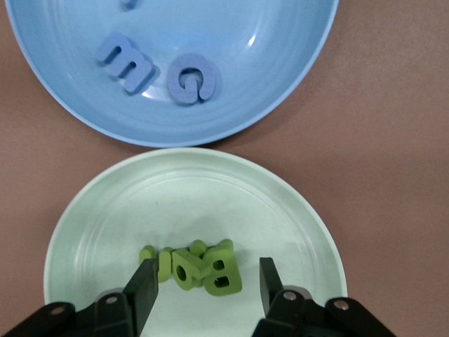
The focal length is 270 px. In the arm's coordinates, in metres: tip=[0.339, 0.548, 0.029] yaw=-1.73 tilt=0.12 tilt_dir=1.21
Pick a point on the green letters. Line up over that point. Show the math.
Green letters: pixel (196, 266)
Where the gripper would land: (212, 258)
Error right in the image ≈ -0.010 m
Error up in the image ≈ -0.004 m
Image right, in the arm's axes = (cos(yaw), sin(yaw)) = (cos(-1.73), sin(-1.73)) = (-0.159, -0.987)
Image up, in the arm's axes = (-sin(yaw), cos(yaw)) = (0.987, -0.159)
Move = error right × image right + error up × image up = -0.010 × (-0.159, -0.987) + (-0.004) × (0.987, -0.159) = (-0.002, 0.011) m
Goal = tip + move = (0.339, 0.548) + (-0.002, 0.011) = (0.337, 0.559) m
Length of the move = √((-0.002)² + 0.011²) = 0.011 m
Lined up already (within 0.02 m)? 0.011 < 0.02, so yes
